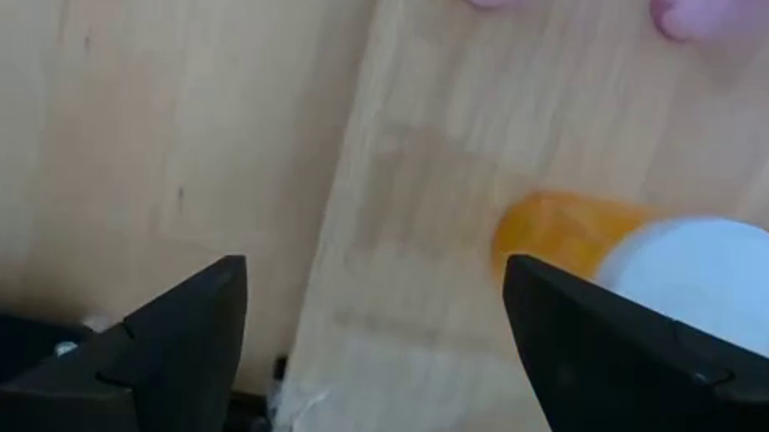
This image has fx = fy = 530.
If the goal is to get the large orange bottle @ [560, 226] farther from the photo's vertical midline, should I tap its left or right side?
Left.

When listing objects in order starting from the image's left edge, does the large orange bottle @ [560, 226] come before or after the gripper?
After.

